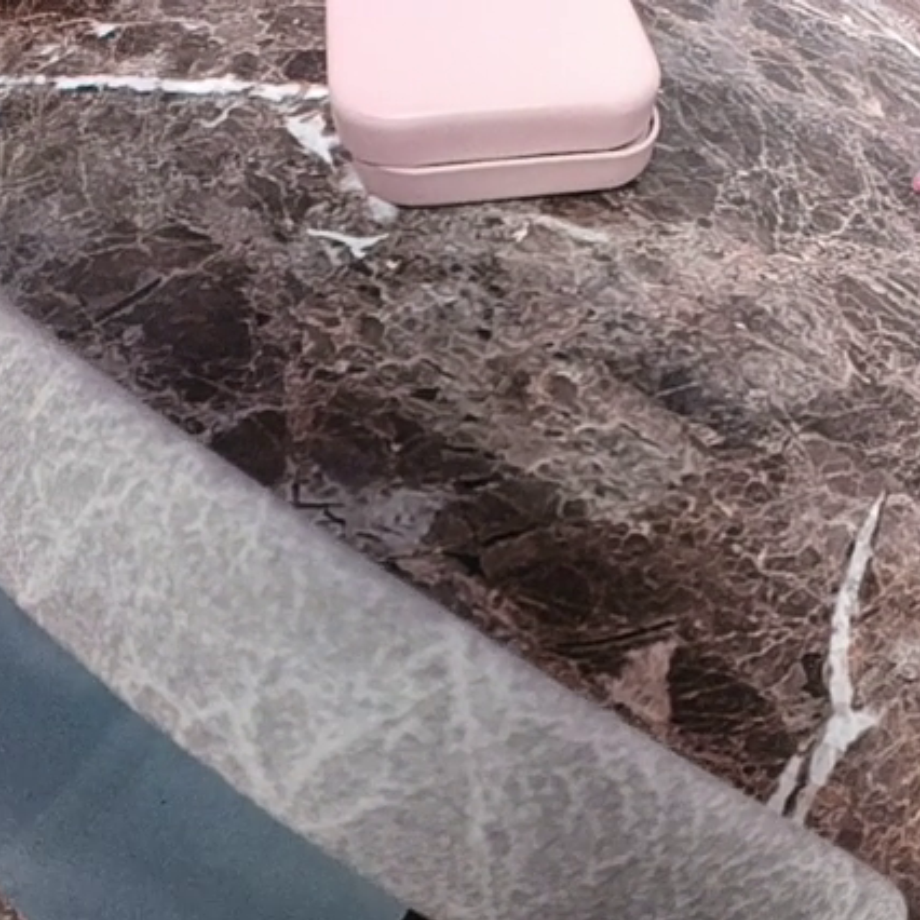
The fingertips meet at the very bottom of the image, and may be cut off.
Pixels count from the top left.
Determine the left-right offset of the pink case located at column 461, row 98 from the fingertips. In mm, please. Left: 14 mm.
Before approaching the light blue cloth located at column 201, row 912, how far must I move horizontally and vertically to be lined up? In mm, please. Left: 53 mm, down: 12 mm.
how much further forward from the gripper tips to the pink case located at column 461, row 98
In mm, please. Roughly 86 mm.
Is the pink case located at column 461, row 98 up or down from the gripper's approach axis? Up.
